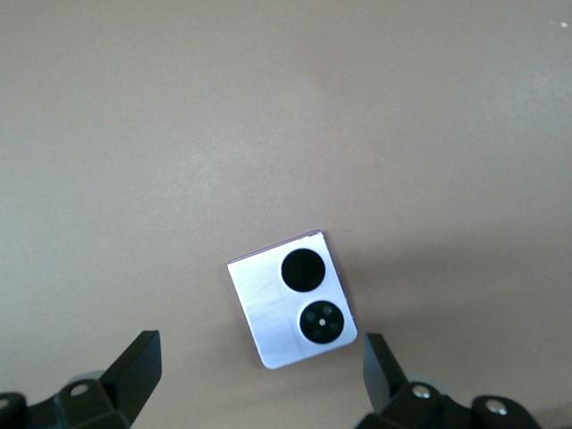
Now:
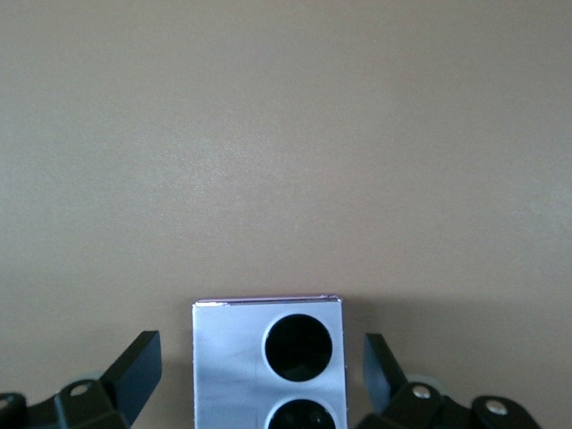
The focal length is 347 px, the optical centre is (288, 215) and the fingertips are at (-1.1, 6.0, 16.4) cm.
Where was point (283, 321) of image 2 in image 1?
[288, 256]
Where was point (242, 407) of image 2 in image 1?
[279, 318]
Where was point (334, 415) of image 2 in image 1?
[339, 304]
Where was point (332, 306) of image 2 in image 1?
[316, 238]
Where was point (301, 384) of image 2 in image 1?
[312, 292]
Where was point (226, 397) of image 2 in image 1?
[268, 315]
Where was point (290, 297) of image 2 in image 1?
[288, 240]
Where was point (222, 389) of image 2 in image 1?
[264, 310]
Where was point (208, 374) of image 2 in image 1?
[252, 304]
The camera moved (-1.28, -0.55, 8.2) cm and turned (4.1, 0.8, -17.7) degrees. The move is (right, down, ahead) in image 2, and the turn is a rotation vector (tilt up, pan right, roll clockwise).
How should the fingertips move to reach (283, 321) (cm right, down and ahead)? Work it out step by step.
In image 1: (288, 256)
Lens distortion: small
Without the rotation = (288, 256) rotated by (-4.1, -0.8, 17.7) degrees = (267, 278)
Parallax in y = 278 - 321 = -43 px
Pixels from centre = 278 - 215 = 63 px
Depth = (focal length · move down - pixels from centre · move ahead) / parallax = (347 · (-0.55) - 63 · 8.2) / (-43) = (-190.85 - 516.6) / (-43) = -707.45 / (-43) = 16.5 cm
Right of the camera = (x - centre x) · depth / focal length = (283 - 288) · 16.5 / 347 = -0.2 cm
Down from the camera = (y - centre y) · depth / focal length = (321 - 215) · 16.5 / 347 = 5.0 cm
From the fingertips = (right, down, depth) - fingertips = (-0.2, 5.0, 16.5) - (-1.1, 6.0, 16.4) = (0.9, -1.0, 0.1) cm
Between the fingers? yes
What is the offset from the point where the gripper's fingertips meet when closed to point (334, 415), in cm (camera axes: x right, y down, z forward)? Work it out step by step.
In image 1: (339, 304)
Lens distortion: small
Without the rotation = (339, 304) rotated by (-4.1, -0.8, 17.7) degrees = (301, 341)
Parallax in y = 341 - 415 = -74 px
Pixels from centre = 341 - 215 = 126 px
Depth = (focal length · move down - pixels from centre · move ahead) / parallax = (347 · (-0.55) - 126 · 8.2) / (-74) = (-190.85 - 1033.2) / (-74) = -1224.05 / (-74) = 16.5 cm
Right of the camera = (x - centre x) · depth / focal length = (334 - 288) · 16.5 / 347 = 2.2 cm
Down from the camera = (y - centre y) · depth / focal length = (415 - 215) · 16.5 / 347 = 9.5 cm
From the fingertips = (right, down, depth) - fingertips = (2.2, 9.5, 16.5) - (-1.1, 6.0, 16.4) = (3.3, 3.5, 0.1) cm
Between the fingers? no
